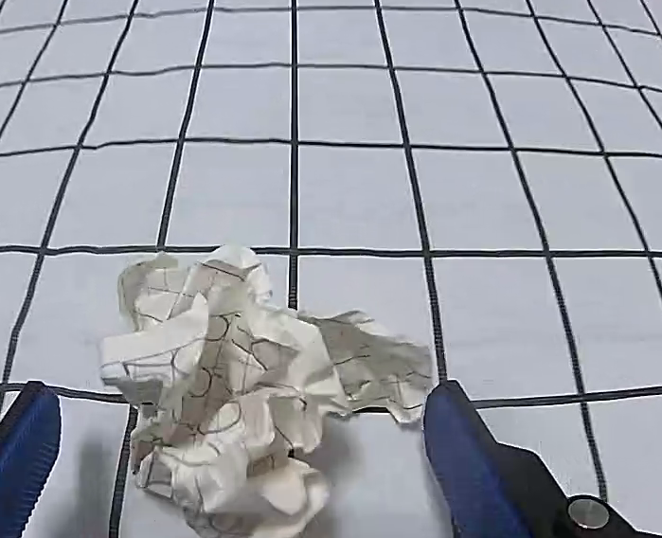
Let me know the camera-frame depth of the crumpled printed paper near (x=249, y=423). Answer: around 9.9 centimetres
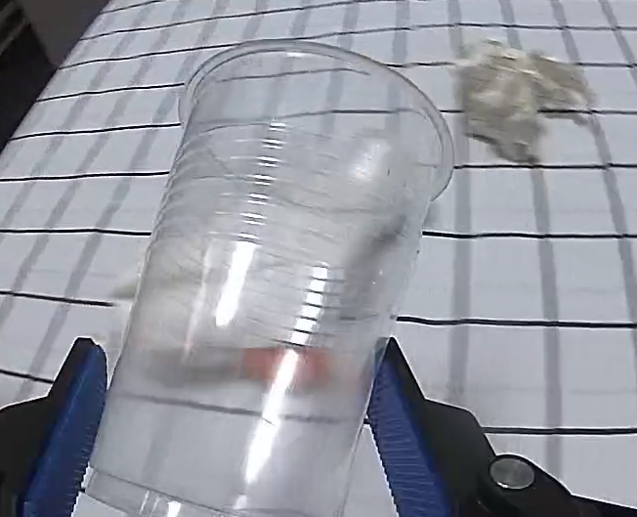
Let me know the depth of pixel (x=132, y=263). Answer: around 30.1 centimetres
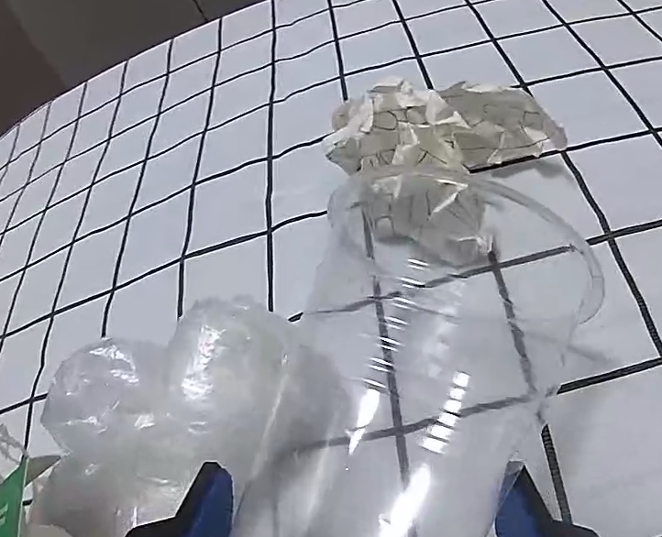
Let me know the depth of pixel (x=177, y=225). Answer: around 24.8 centimetres
